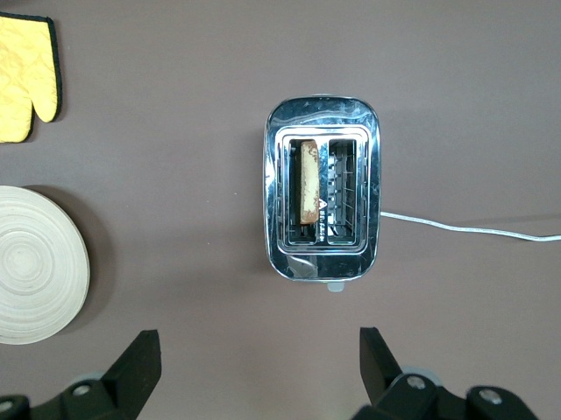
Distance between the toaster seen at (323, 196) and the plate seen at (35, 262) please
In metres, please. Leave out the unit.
0.58

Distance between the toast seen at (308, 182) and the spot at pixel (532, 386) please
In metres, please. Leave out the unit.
0.63

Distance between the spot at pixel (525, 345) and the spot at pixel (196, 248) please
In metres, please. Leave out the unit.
0.65

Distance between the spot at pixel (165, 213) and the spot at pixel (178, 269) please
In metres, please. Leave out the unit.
0.11

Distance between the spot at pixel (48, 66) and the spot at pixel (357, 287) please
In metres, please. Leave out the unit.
0.70

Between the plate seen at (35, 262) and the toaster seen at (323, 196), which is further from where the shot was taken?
plate

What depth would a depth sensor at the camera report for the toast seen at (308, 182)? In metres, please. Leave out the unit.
0.42

